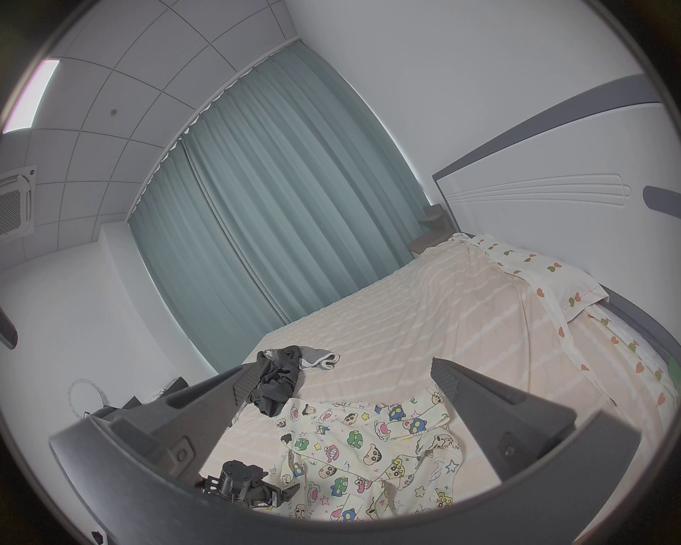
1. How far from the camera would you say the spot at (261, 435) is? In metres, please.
Roughly 0.512 metres.
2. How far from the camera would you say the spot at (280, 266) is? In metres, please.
Roughly 1.694 metres.
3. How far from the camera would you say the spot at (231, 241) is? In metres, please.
Roughly 1.654 metres.
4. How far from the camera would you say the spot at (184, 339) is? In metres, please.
Roughly 2.004 metres.
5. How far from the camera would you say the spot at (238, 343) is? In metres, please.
Roughly 2.011 metres.
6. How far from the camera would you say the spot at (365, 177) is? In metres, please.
Roughly 1.441 metres.
